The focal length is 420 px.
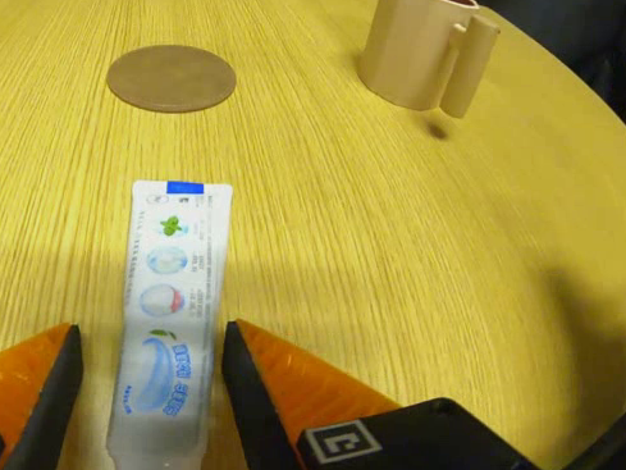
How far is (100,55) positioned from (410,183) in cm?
26.4

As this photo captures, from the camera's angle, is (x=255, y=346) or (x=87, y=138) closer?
(x=255, y=346)

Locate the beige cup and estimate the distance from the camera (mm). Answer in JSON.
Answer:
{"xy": [415, 58], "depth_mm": 284}

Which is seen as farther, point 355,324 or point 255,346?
point 355,324

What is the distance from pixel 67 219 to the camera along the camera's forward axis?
0.180 meters

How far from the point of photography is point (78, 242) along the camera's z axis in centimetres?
17.6

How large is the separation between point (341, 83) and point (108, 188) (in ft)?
0.714

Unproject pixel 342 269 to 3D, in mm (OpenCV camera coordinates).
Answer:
(16, 20, 215)

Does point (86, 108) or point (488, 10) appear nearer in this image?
point (86, 108)

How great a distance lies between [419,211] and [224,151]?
13.1 cm

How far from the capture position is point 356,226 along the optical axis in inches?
9.26

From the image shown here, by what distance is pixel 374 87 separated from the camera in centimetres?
32.2

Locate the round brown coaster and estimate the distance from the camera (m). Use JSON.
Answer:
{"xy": [172, 78], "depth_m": 0.267}

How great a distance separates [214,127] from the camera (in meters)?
0.251

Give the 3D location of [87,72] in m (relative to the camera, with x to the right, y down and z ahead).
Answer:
(-0.163, -0.138, 0.249)

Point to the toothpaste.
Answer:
[168,338]

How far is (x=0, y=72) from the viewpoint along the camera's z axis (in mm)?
223

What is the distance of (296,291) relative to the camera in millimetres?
199

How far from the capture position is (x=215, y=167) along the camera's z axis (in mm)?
229

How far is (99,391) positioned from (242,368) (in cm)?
5.9
